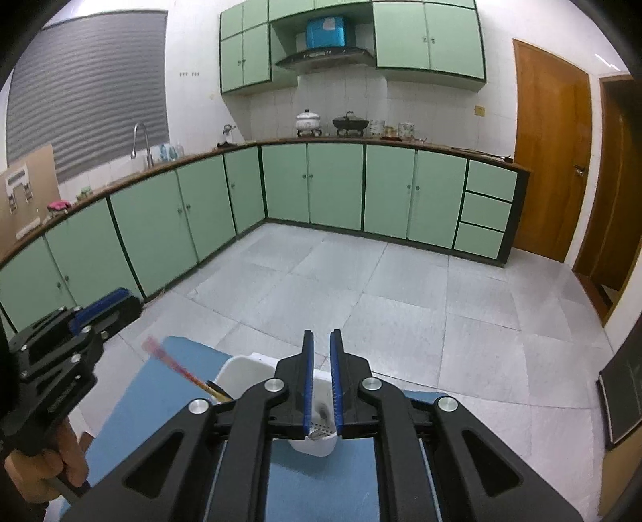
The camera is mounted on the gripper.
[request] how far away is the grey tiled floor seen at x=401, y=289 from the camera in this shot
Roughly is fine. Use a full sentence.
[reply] Relative to the camera, the grey tiled floor seen at x=401, y=289 sits at a depth of 141 centimetres.
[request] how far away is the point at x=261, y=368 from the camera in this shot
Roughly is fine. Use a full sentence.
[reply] Relative to the camera, the point at x=261, y=368 sits at a depth of 28 centimetres.
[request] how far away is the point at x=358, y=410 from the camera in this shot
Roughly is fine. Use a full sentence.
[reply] Relative to the camera, the point at x=358, y=410 sits at a depth of 7 centimetres.
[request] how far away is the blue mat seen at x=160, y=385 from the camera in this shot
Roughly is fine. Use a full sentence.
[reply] Relative to the camera, the blue mat seen at x=160, y=385 sits at a depth of 36 centimetres.
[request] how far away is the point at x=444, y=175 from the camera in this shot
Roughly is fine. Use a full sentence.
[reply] Relative to the camera, the point at x=444, y=175 sits at a depth of 144 centimetres.
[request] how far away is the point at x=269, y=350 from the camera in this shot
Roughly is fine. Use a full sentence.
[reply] Relative to the camera, the point at x=269, y=350 sits at a depth of 107 centimetres.
